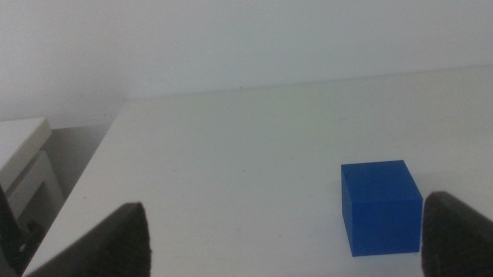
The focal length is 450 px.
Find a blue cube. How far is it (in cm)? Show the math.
Location: (381, 207)
Edge pixels: (379, 162), (385, 253)
Size in pixels = √((385 - 379)² + (253 - 162)²) = 91 px
True size ≈ 7.0 cm
Depth = focal length × true size / size in pixels = 450 × 7.0 / 91 = 34.6 cm
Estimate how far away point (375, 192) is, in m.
0.335
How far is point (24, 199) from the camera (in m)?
0.567
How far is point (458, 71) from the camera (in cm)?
64.8
